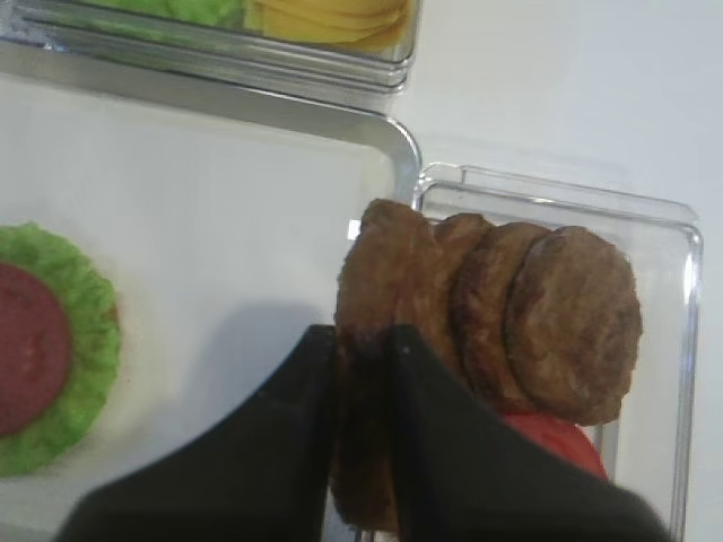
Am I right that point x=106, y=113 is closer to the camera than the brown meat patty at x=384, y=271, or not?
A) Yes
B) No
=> B) No
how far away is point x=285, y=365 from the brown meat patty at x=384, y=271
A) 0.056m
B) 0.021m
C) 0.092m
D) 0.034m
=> D) 0.034m
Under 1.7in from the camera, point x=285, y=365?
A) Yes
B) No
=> B) No
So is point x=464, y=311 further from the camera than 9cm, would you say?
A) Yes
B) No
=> A) Yes
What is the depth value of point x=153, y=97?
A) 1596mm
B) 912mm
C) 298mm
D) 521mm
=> C) 298mm
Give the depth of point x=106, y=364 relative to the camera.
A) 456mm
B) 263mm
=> B) 263mm
